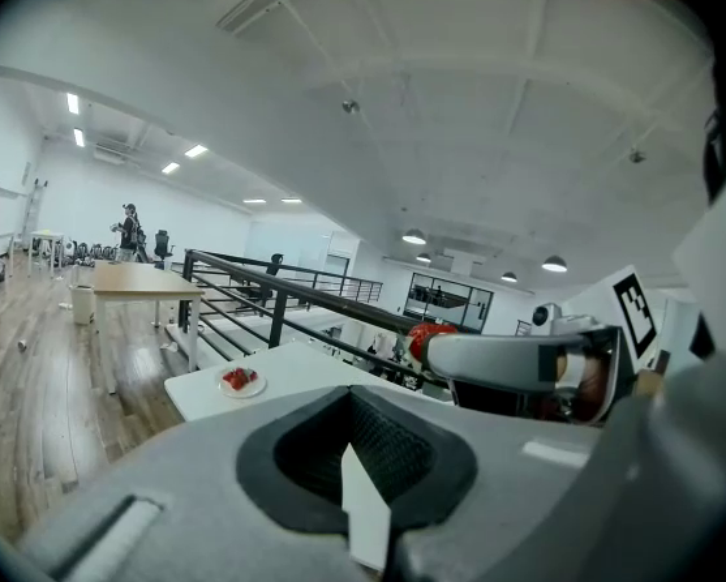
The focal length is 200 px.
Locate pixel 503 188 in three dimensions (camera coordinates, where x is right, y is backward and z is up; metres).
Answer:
(3.069, -3.535, 2.189)

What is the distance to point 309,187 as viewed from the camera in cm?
305.9

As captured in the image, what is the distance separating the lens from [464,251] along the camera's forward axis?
6.62 metres

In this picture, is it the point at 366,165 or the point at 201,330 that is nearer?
the point at 201,330

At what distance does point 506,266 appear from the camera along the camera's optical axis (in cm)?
641.2

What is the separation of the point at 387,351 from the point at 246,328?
7.02 metres

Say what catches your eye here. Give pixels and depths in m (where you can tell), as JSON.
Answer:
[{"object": "wooden table", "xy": [141, 282]}, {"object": "held strawberry", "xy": [417, 338], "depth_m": 0.122}]

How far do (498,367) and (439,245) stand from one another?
7.48 metres

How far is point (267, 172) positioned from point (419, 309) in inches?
275.62

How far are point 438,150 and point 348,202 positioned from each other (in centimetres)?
215.9

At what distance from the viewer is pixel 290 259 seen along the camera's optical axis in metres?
6.34

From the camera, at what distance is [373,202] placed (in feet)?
17.39

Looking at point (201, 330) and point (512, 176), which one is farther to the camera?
point (512, 176)

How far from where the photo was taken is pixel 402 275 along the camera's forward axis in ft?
25.54

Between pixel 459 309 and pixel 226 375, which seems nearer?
pixel 226 375

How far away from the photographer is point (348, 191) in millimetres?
4054

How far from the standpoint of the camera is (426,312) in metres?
7.79

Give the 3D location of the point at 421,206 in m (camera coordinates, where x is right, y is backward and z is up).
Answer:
(1.689, -5.291, 2.385)
